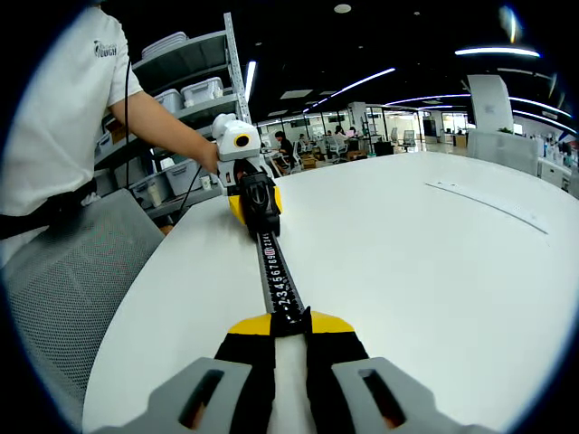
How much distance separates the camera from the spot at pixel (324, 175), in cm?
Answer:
56.7 centimetres
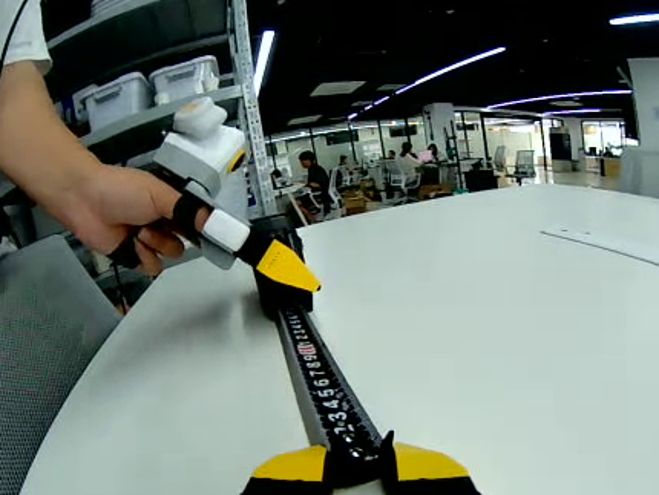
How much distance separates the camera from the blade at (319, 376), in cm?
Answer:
16.1 centimetres
